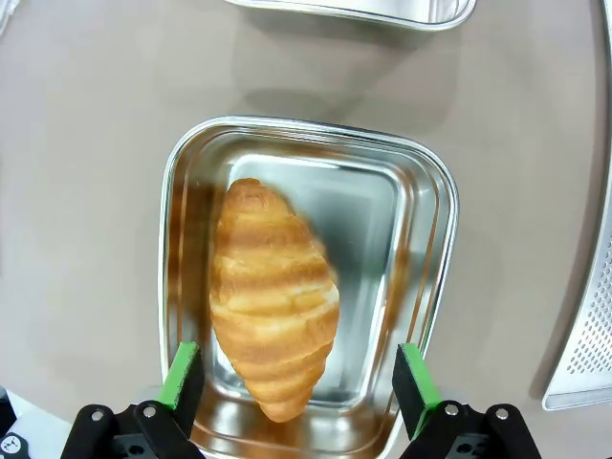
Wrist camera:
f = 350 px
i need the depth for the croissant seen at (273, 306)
162 mm.

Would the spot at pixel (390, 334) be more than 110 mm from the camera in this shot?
Yes.

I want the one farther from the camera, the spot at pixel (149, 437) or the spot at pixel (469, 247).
The spot at pixel (469, 247).

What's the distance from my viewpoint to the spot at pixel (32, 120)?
190 mm.

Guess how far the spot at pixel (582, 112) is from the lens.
166 mm.

